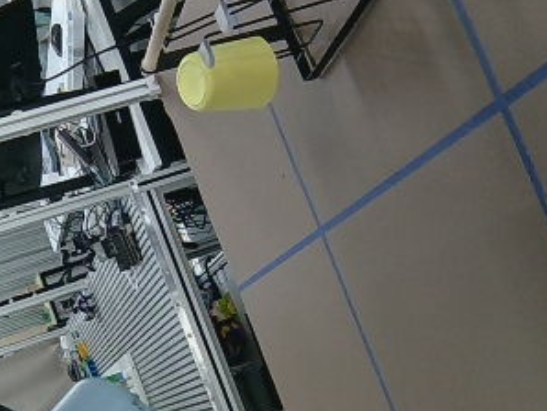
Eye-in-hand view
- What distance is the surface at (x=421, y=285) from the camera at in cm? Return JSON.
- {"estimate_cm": 90.6}
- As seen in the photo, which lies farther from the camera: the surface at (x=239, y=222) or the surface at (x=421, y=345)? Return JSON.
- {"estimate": "surface at (x=239, y=222)"}
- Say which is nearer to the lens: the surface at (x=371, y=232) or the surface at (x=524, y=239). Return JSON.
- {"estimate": "surface at (x=524, y=239)"}
